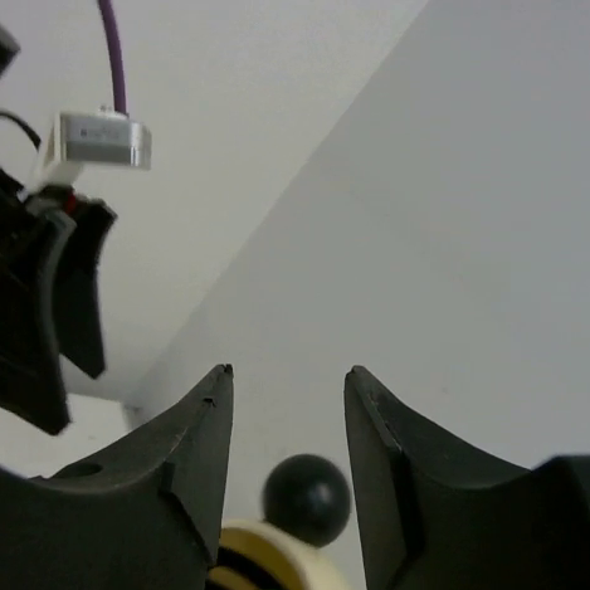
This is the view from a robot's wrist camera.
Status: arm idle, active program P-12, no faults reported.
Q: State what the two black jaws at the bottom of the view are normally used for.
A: They are normally used to grip and hold objects.
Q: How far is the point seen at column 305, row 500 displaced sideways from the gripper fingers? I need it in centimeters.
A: 0.8 cm right
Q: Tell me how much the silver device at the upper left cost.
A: I can't tell its price from the photo.
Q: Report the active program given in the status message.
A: The active program is P-12.
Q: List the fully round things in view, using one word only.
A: Ball
